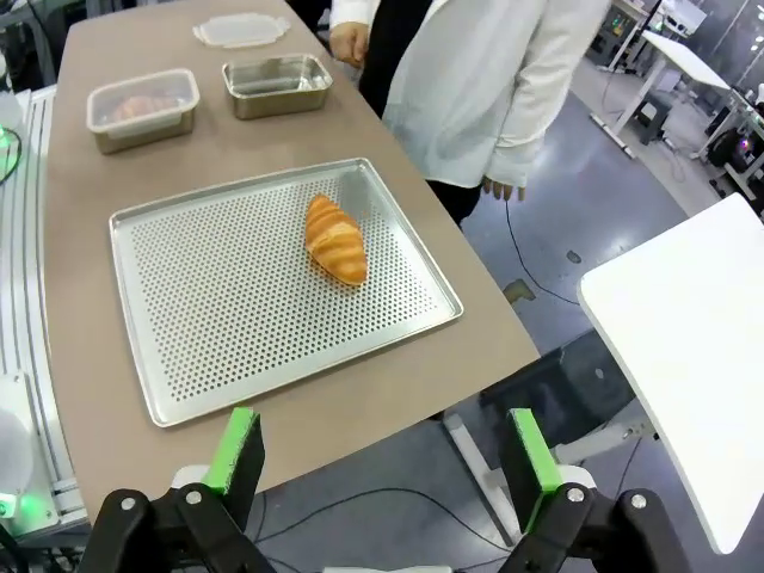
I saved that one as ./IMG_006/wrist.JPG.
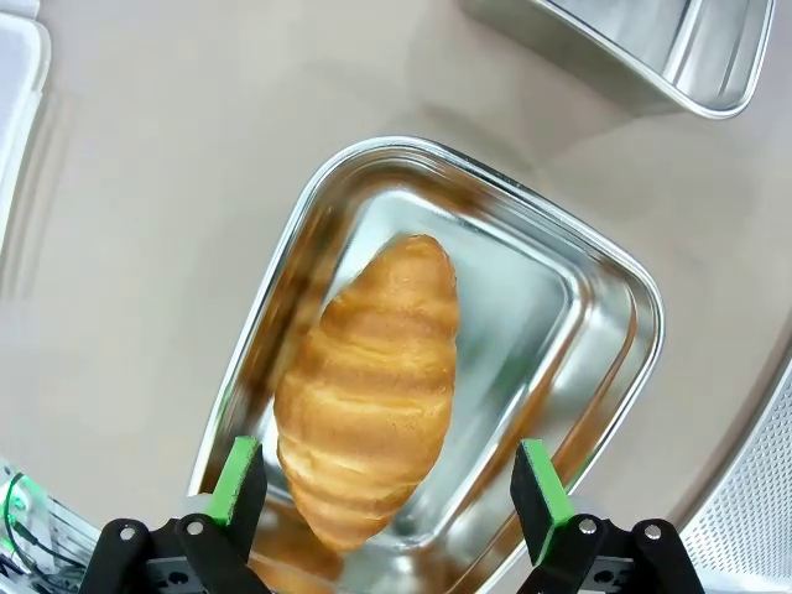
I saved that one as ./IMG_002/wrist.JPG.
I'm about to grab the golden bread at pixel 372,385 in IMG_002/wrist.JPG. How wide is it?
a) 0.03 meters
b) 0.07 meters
b
